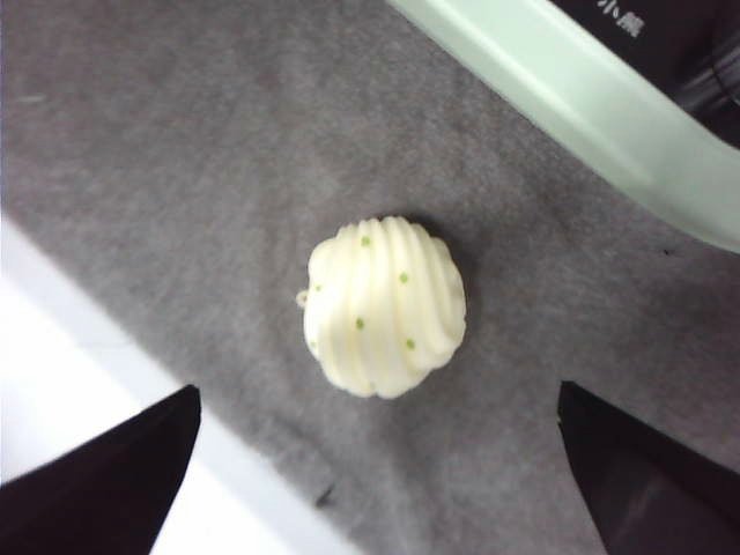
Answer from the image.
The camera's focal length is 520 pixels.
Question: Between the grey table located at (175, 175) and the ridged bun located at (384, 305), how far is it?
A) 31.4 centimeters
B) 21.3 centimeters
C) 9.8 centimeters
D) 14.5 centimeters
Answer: C

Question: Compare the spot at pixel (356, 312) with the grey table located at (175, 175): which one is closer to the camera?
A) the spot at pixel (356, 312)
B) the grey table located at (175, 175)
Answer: A

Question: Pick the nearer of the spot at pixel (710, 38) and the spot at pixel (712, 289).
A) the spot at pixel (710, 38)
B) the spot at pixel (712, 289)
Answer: A

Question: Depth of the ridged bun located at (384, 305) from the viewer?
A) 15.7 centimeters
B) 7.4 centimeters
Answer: A

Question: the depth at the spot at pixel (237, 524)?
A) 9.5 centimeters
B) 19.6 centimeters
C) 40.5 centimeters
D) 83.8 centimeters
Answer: B

